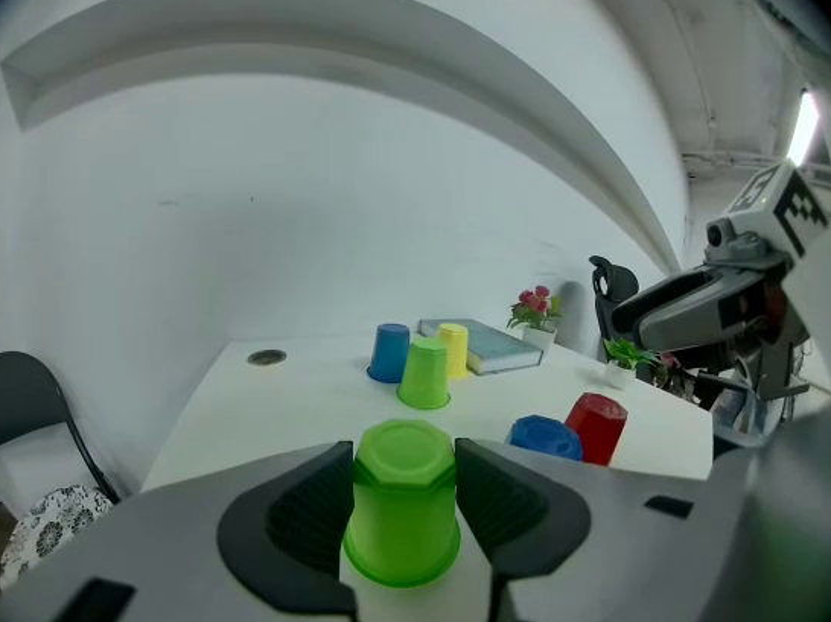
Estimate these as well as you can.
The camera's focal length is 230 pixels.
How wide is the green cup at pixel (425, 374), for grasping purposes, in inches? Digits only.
2.1

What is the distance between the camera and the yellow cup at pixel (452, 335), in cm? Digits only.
35.5

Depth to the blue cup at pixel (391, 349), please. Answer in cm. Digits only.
32.5

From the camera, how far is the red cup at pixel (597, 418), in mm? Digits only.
148

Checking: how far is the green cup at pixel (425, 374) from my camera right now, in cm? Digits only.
27.1

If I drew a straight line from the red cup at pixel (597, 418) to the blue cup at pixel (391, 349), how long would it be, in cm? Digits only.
25.3

